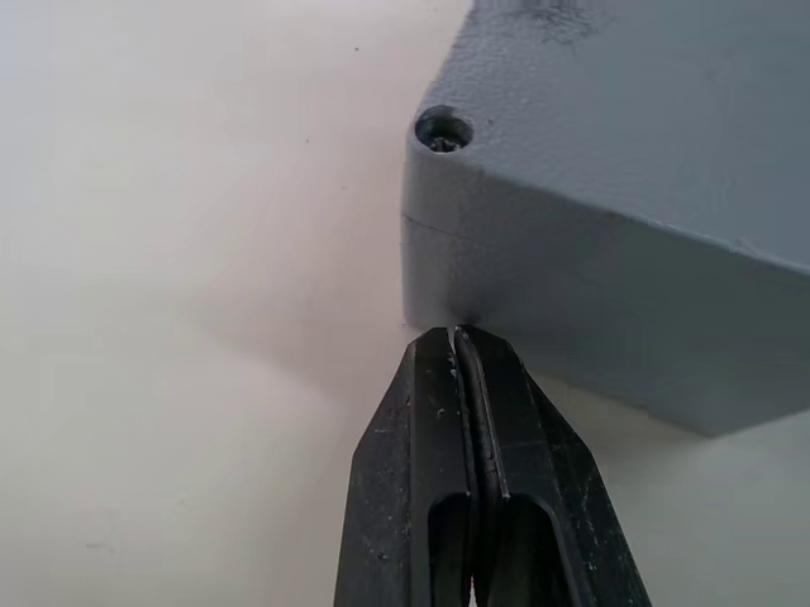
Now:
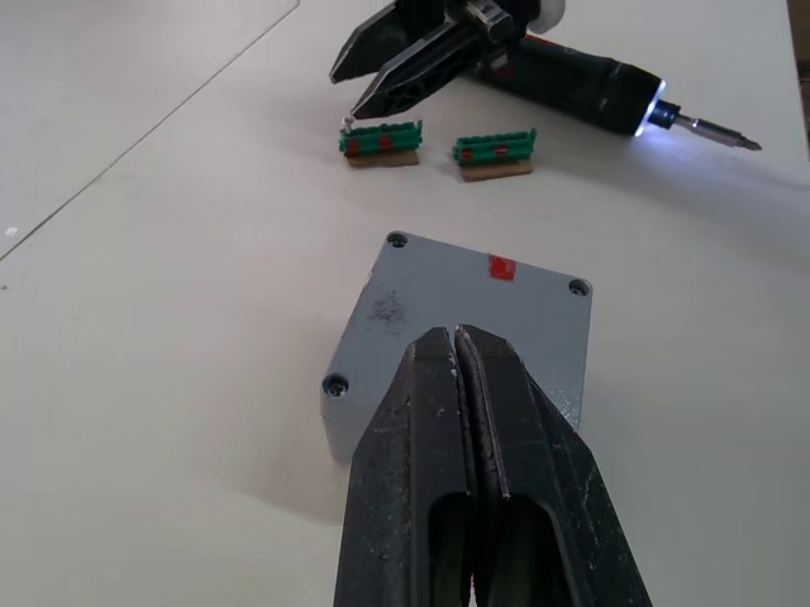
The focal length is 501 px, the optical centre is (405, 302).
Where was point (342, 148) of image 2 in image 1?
out of view
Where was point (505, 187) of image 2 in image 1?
out of view
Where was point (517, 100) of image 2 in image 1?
out of view
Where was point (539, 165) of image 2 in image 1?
out of view
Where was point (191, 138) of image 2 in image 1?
out of view
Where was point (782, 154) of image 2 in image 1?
out of view
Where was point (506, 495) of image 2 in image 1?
on the gripper
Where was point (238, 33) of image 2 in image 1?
out of view
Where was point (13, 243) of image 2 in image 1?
out of view
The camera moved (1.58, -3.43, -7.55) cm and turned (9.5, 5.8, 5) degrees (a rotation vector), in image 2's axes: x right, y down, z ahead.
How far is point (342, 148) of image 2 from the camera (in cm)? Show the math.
Match in image 1: out of view, so can't triangulate
Estimated depth ~ 27.5 cm
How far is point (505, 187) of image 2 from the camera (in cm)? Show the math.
Match in image 1: out of view, so can't triangulate
Estimated depth ~ 27.8 cm
